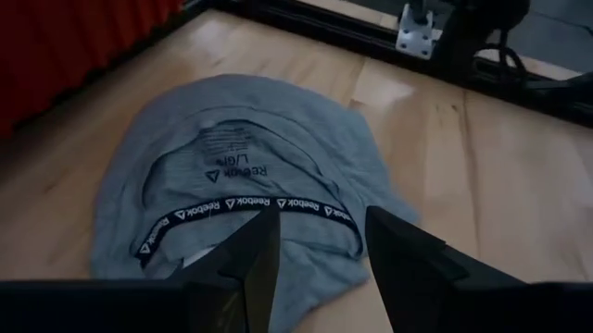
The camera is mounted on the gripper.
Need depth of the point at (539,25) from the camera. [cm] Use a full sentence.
The camera sees the point at (539,25) at a depth of 341.3 centimeters.

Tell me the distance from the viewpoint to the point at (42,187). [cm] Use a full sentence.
From where the picture was taken, the point at (42,187) is about 21.8 centimeters away.

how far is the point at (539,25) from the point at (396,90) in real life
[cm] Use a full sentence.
The real-world distance between the point at (396,90) and the point at (539,25) is approximately 430.9 centimeters.

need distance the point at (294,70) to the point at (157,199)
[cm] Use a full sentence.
The vector from the point at (294,70) to the point at (157,199) has a length of 24.8 centimeters.

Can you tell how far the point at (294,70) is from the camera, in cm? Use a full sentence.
The image puts the point at (294,70) at a depth of 37.9 centimeters.

